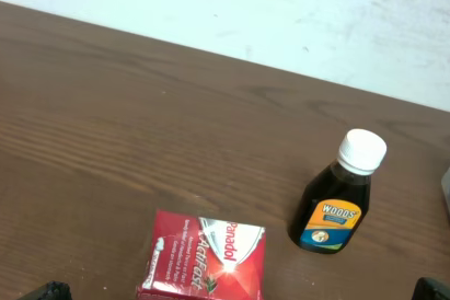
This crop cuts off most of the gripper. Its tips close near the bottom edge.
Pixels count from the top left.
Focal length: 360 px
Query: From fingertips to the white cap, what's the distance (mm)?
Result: 185 mm
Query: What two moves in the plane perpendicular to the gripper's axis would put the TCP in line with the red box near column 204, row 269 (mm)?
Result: Left by 19 mm; down by 91 mm
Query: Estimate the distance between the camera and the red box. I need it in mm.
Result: 239 mm
